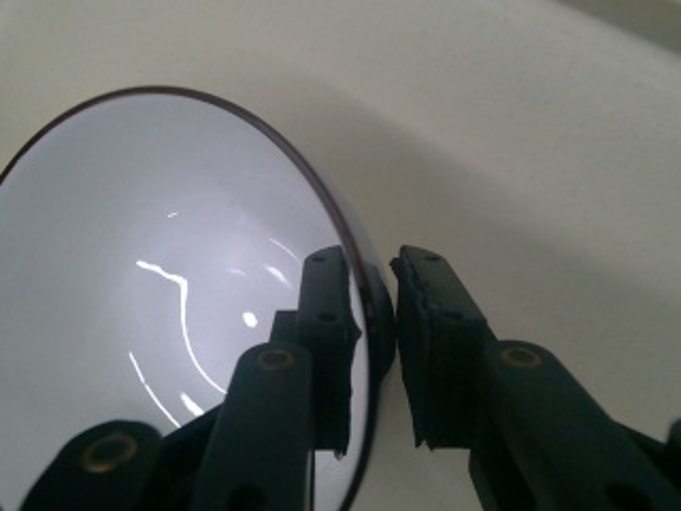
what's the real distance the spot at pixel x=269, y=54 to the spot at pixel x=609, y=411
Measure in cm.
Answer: 15.9
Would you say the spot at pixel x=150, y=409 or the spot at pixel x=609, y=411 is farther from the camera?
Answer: spot at pixel x=150, y=409
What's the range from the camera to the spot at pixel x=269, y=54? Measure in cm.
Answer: 16.6
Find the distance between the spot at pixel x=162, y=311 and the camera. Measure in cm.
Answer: 16.0
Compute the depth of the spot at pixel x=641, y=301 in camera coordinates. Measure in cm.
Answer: 12.9
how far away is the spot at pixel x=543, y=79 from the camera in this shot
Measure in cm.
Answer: 13.8
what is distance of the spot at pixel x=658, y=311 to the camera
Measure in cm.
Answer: 12.8
